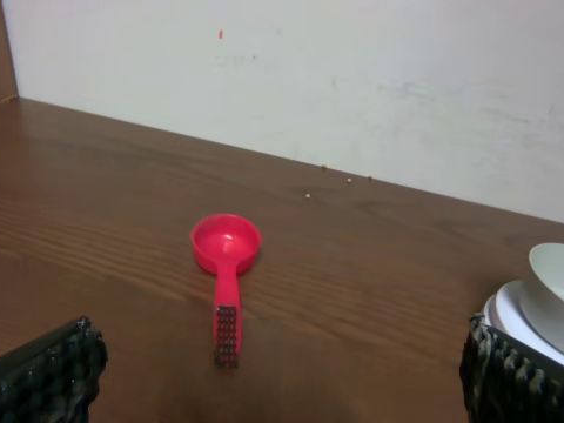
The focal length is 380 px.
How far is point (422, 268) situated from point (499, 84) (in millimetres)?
292

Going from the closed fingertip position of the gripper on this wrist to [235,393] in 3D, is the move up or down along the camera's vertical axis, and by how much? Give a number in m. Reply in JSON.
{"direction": "down", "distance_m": 0.091}

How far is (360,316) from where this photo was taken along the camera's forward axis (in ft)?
1.130

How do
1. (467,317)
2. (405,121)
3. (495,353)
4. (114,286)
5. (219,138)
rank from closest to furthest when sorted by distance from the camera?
(495,353)
(114,286)
(467,317)
(405,121)
(219,138)

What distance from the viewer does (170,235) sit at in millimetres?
401

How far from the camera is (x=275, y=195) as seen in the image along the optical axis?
51.1cm

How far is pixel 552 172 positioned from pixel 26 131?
2.548ft

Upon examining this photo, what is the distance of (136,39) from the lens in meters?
0.578

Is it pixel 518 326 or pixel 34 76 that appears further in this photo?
pixel 34 76

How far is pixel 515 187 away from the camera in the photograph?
58.2 cm

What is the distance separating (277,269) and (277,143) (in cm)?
28.8

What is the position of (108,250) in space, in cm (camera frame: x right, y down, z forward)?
(-16.5, 3.8, 36.5)

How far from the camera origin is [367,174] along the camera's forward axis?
0.614 metres

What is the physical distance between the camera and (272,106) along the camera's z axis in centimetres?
58.9

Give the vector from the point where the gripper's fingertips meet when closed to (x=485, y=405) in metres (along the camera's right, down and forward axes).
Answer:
(0.048, 0.012, -0.007)

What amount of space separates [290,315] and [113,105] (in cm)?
49.9

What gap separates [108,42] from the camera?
589mm

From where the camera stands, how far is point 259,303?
0.338 meters

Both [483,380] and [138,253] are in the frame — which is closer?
[483,380]

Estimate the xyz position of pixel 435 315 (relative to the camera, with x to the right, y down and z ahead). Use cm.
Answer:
(14.7, 10.0, 36.3)

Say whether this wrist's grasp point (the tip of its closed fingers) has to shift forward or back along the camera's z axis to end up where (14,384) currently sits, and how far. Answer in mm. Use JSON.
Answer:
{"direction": "back", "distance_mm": 26}

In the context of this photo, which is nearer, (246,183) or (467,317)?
(467,317)

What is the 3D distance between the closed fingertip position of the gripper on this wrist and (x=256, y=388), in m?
0.196

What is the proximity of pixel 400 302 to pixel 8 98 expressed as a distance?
0.692 meters

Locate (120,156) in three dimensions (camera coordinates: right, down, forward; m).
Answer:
(-0.226, -0.076, 0.534)

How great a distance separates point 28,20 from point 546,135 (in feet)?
2.626

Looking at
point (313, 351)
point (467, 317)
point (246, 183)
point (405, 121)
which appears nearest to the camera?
point (313, 351)
